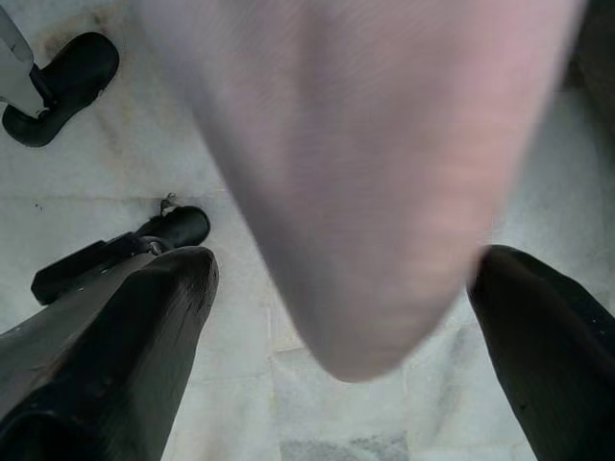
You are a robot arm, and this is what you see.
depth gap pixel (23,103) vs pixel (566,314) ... 41.0 cm.
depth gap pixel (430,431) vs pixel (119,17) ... 20.6 cm.
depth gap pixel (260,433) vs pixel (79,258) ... 40.8 cm.
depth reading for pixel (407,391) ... 73.6 cm.
